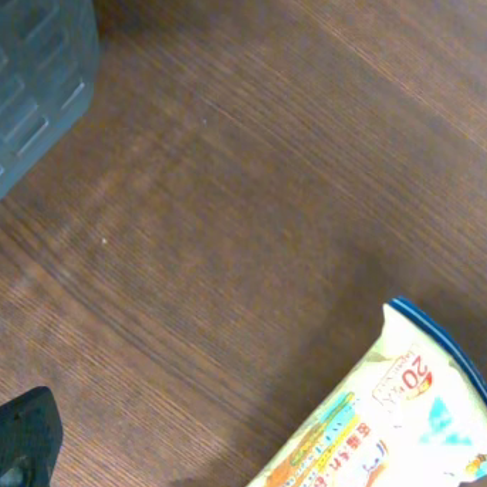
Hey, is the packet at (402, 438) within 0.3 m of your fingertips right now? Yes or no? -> yes
